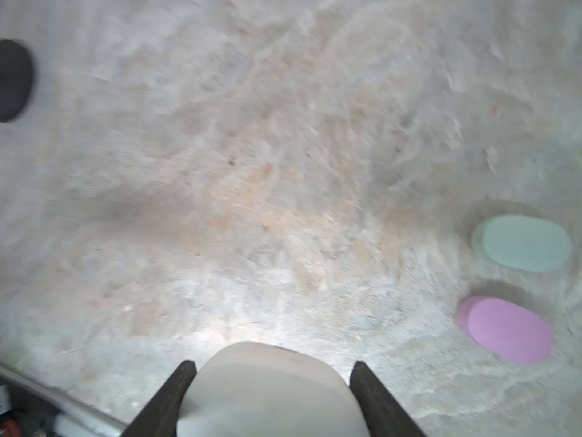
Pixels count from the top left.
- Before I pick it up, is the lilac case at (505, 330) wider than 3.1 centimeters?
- Yes
